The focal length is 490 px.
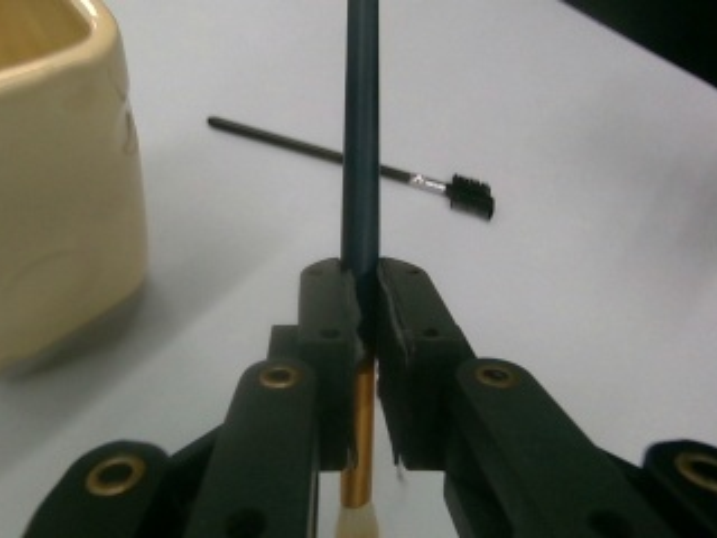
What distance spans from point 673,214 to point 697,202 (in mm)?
29

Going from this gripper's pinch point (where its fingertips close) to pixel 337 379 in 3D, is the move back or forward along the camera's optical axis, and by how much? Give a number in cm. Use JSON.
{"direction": "back", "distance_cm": 4.6}

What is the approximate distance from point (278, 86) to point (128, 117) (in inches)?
6.83

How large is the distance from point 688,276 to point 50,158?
0.317 metres

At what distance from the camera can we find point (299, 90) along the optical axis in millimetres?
289

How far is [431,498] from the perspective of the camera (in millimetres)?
180

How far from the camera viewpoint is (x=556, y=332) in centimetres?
24.1

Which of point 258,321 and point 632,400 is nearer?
point 258,321

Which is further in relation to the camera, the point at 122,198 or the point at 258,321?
the point at 258,321

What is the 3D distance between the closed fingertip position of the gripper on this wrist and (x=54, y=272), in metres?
0.094

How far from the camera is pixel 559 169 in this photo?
314 mm

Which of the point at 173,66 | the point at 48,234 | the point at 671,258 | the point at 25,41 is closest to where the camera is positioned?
the point at 48,234

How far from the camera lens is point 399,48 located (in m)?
0.345

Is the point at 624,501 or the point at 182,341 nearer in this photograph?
the point at 624,501

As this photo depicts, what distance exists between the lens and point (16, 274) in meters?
0.126

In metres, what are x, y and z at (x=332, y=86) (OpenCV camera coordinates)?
(-0.017, -0.113, 0.301)

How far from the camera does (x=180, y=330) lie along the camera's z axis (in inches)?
7.38

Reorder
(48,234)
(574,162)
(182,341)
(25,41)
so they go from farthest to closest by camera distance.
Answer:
(574,162) → (182,341) → (25,41) → (48,234)

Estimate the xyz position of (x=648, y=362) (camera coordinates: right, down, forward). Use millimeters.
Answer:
(139, 45, 247)

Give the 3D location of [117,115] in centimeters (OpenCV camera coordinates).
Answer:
(-6.2, -4.0, 12.0)

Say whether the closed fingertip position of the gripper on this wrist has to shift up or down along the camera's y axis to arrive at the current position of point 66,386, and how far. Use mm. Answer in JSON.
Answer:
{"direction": "down", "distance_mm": 35}

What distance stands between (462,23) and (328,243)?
25.5cm

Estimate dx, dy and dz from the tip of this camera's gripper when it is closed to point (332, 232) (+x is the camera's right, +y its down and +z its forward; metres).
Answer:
(-0.012, -0.025, 0.123)

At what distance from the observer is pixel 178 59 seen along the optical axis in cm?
27.6

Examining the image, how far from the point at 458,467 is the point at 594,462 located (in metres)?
0.019

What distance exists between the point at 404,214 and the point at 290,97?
0.329 ft

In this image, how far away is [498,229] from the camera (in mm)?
269
